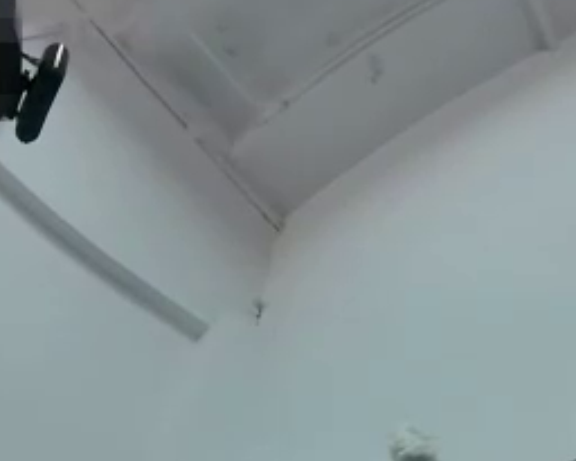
How far away from the viewer does the spot at (176, 196) sit (m)? Use a full sentence.

From where the picture was taken, the spot at (176, 196) is about 1.55 metres away.

depth from camera for the spot at (201, 208)
[m] Use a full sentence.

From the viewpoint of this photo, the spot at (201, 208) is 1.64 metres away.

Tell me the distance from the viewpoint to the spot at (343, 61). [m] Use a full sentence.

The spot at (343, 61) appears at a camera distance of 1.67 metres.

Depth reading at the spot at (318, 304) (m)? Use a full sentence.

In this image, the depth of the spot at (318, 304) is roughly 1.13 metres.

What's the z-distance of the spot at (172, 297) from the camera (m)? Use a full sentence.

The picture puts the spot at (172, 297) at a depth of 1.18 metres.

